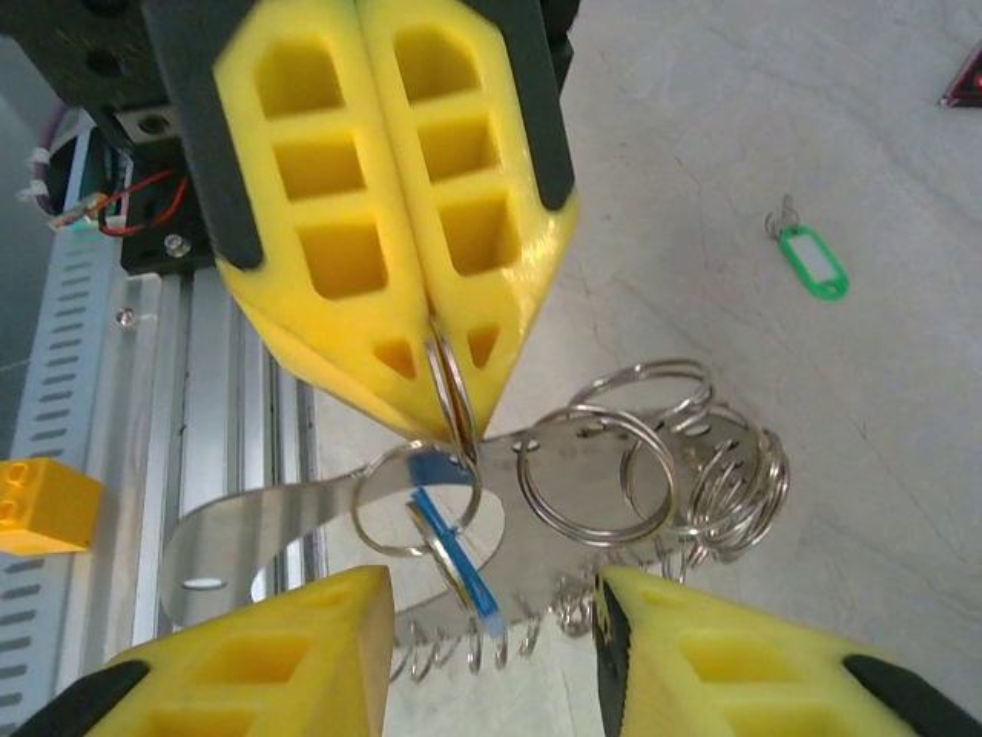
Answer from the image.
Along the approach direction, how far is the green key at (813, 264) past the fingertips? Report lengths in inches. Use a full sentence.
In the pointing direction, the distance still to close between the jaws and the green key at (813, 264) is 9.7 inches.
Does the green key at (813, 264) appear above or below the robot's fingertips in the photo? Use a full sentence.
In the photo, the green key at (813, 264) is above the robot's fingertips.
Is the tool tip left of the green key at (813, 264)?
Yes.
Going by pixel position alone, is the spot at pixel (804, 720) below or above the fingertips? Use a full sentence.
The spot at pixel (804, 720) appears below the fingertips in the 2D image.
